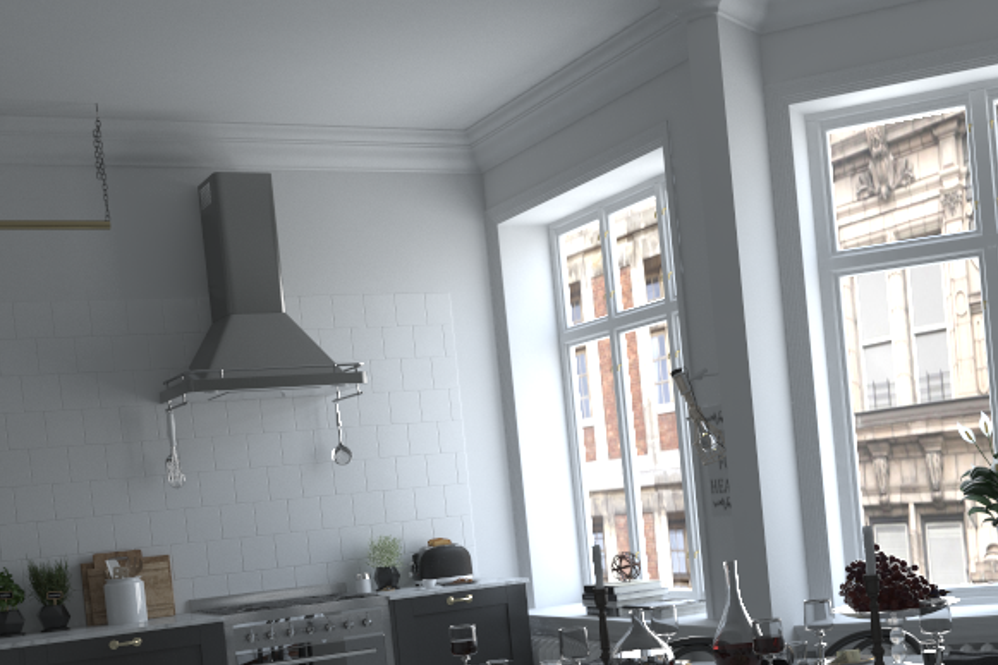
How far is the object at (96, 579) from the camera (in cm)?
714.4
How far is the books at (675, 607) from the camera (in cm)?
698.0
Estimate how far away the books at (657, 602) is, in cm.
698.1
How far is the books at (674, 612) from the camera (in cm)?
697.5
